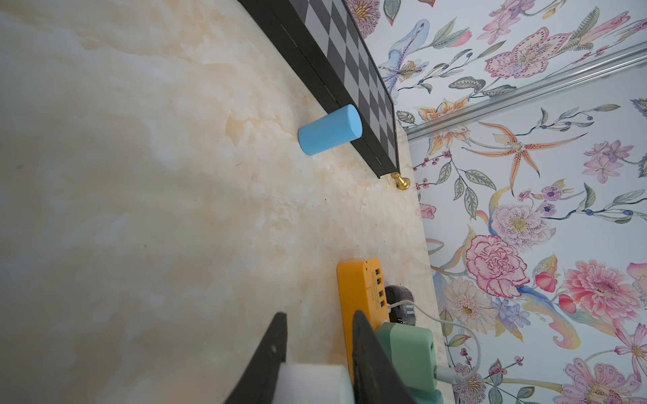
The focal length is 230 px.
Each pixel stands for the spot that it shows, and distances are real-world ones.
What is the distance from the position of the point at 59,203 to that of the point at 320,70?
0.225 meters

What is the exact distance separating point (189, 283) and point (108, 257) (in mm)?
37

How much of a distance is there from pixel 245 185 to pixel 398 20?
432mm

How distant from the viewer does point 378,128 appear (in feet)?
1.109

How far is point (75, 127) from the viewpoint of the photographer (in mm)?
95

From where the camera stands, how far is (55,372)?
7.9 cm

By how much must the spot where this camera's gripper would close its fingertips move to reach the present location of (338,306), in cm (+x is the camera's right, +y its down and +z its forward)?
(1.8, 5.3, 13.4)

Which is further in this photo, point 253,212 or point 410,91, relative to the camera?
point 410,91

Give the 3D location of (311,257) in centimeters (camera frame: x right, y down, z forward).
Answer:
(-0.8, 5.2, 20.9)

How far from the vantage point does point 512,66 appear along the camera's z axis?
0.552m

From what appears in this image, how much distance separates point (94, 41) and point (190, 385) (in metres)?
0.161

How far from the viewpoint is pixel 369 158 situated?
1.199 feet

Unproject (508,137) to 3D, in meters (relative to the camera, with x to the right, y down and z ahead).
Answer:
(0.542, -0.160, 0.654)

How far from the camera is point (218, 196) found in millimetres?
144

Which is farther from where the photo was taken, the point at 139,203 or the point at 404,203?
the point at 404,203

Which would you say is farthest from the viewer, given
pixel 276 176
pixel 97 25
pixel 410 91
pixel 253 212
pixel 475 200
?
pixel 475 200

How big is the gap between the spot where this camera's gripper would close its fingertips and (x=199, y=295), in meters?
0.071

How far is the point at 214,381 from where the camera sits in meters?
0.120

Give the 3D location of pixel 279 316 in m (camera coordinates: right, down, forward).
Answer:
(-0.017, 0.045, 0.091)

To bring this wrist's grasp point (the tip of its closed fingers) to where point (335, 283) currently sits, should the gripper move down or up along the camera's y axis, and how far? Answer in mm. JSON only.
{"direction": "down", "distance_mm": 33}

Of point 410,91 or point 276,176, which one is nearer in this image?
point 276,176

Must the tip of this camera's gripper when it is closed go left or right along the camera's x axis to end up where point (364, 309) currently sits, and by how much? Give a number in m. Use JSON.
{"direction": "right", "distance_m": 0.042}

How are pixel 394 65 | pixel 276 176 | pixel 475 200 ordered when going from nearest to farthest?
pixel 276 176, pixel 394 65, pixel 475 200

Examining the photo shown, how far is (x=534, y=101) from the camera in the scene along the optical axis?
632 millimetres

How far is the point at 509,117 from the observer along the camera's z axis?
0.660 meters

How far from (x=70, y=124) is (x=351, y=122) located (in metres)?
0.172

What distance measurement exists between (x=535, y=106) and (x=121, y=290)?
0.907m
